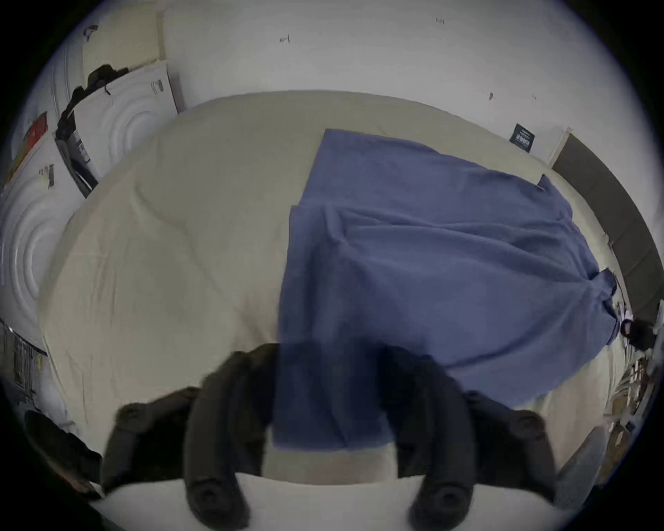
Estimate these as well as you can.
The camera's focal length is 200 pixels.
Prompt: What's the range from the camera to pixel [202, 281]?
Response: ~13.8 cm.

Prompt: For this image, determine the depth of pixel [430, 122].
Response: ~39.3 cm.

Prompt: What's the camera depth reading for pixel [227, 339]?
Response: ~11.8 cm.

Prompt: What's the camera's distance to pixel [227, 281]?
Response: ~13.8 cm.

Prompt: What's the distance from my viewpoint to pixel [246, 295]?
Response: ~13.4 cm.

